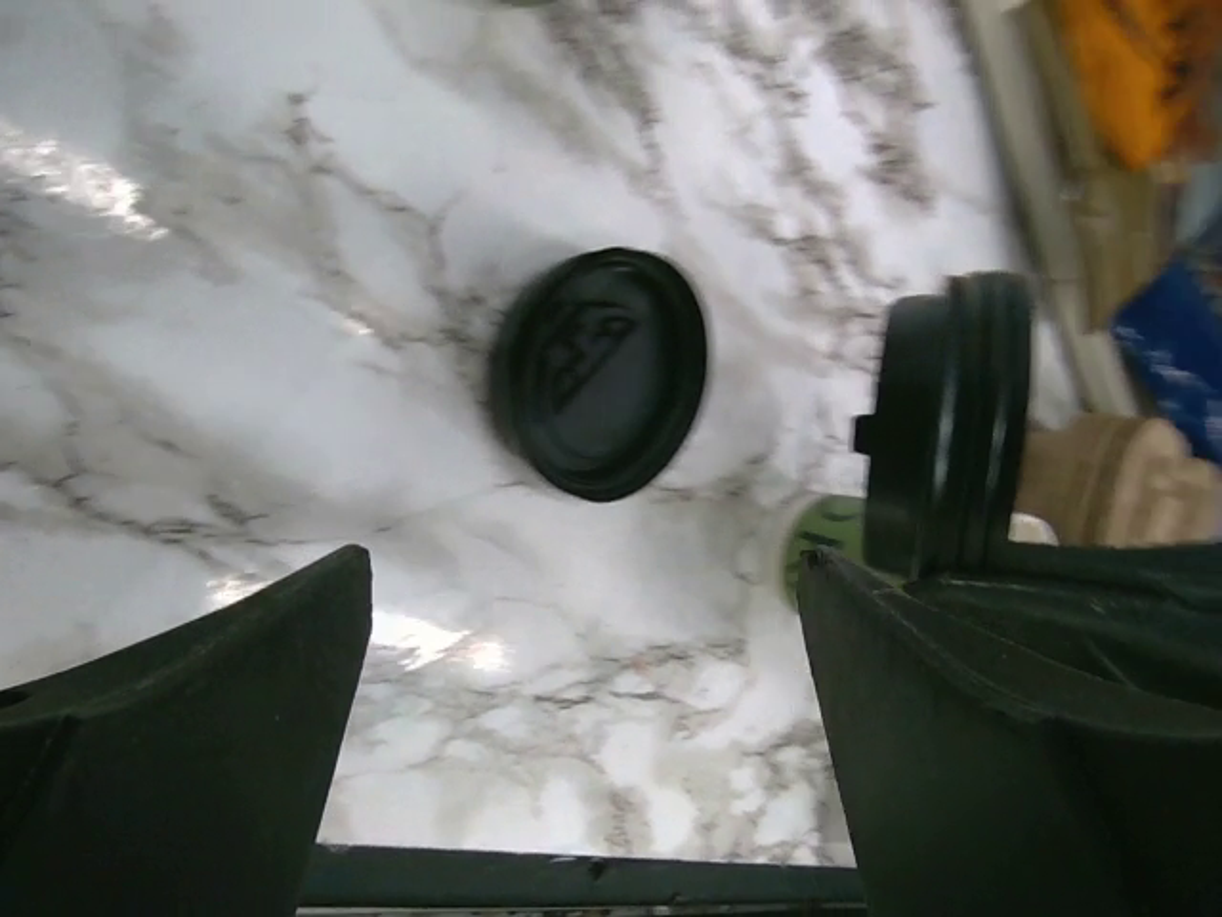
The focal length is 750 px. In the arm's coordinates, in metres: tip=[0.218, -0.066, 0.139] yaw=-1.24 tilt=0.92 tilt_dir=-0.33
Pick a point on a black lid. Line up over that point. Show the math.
Black lid: at (600, 358)
Spot straight below the gripper: (354, 467)
Offset right in the picture ≈ 0.087 m
Offset up in the picture ≈ 0.034 m
Picture right, in the arm's axes = (cos(yaw), sin(yaw)) = (cos(-1.24), sin(-1.24)) = (0.325, -0.946)
Picture up, in the arm's axes = (-sin(yaw), cos(yaw)) = (0.946, 0.325)
Move = offset right * picture right + offset up * picture up = 0.087 * (0.325, -0.946) + 0.034 * (0.946, 0.325) = (0.060, -0.071) m
Target = tip + move = (0.218, -0.066) + (0.060, -0.071) = (0.278, -0.137) m
Distance to move = sqrt(0.060^2 + (-0.071)^2) = 0.093 m
Already lined up (within 0.02 m)? 0.093 >= 0.02, so no
